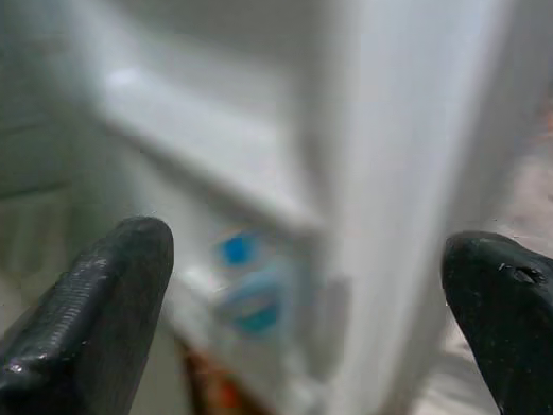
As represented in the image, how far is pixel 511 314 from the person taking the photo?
0.076 m

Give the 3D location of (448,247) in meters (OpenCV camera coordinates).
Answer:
(0.040, 0.009, 0.100)

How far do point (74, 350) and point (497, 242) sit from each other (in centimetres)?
7.8

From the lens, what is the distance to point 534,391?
0.069 m

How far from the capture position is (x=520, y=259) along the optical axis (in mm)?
77

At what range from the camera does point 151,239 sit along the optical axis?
0.088 meters

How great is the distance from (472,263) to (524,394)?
2.6cm

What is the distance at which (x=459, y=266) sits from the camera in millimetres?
93

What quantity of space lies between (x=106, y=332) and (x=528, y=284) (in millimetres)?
69

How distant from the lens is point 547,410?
0.066 m

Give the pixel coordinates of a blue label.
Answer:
(249, 300)

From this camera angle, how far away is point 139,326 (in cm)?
7.6

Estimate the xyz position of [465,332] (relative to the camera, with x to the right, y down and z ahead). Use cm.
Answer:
(4.1, 2.7, 9.2)

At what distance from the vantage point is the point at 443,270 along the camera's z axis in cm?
10.3
